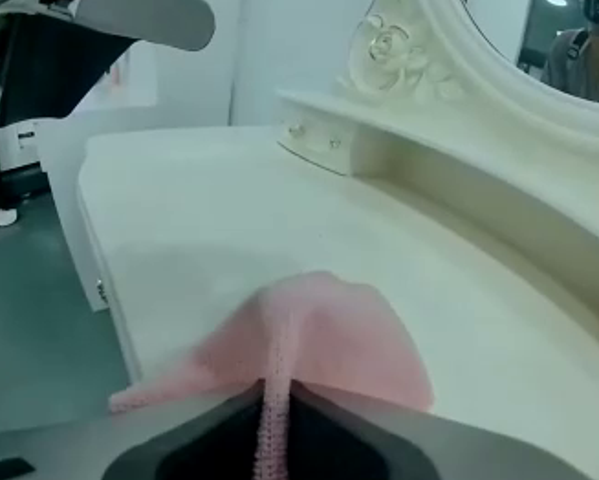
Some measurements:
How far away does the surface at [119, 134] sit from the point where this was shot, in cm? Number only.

42.3

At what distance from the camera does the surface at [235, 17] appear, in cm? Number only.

71.3

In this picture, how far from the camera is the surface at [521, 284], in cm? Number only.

23.5

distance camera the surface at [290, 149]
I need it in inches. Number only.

17.1

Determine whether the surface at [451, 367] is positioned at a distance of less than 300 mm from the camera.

Yes.

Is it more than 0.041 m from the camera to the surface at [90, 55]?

Yes.

